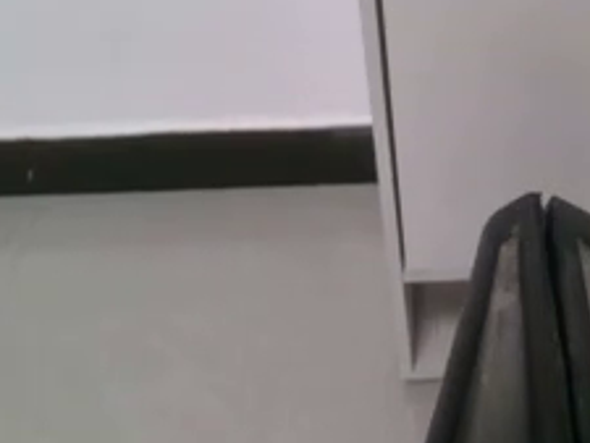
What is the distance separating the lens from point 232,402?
2.380ft

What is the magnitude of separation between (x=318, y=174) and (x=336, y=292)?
142 mm

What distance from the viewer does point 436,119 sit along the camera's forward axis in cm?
51.3

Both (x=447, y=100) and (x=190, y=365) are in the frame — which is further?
(x=190, y=365)

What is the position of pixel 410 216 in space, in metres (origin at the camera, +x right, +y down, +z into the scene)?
(0.076, -0.004, 0.570)

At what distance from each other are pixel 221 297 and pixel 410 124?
13.50 inches

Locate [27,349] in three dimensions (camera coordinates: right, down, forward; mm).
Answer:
(-222, 111, 795)

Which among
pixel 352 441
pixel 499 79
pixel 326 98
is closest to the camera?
pixel 499 79

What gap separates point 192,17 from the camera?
2.587 feet

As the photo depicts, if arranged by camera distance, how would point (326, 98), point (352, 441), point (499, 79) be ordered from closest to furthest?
point (499, 79) < point (352, 441) < point (326, 98)

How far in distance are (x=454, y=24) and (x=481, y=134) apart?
0.077 metres

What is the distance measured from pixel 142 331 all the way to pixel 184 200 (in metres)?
0.162

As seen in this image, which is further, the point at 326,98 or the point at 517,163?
the point at 326,98

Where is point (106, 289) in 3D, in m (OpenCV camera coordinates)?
(-0.166, 0.062, 0.832)

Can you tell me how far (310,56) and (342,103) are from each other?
56mm

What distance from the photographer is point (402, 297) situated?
625 millimetres

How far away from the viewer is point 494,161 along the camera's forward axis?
532 mm

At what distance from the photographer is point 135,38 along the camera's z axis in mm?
809

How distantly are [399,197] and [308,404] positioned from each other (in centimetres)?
23.4

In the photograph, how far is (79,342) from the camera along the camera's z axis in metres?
0.794

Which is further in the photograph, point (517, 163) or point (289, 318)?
point (289, 318)

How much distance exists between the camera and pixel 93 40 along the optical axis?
0.816 metres

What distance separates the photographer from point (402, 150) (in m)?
0.533
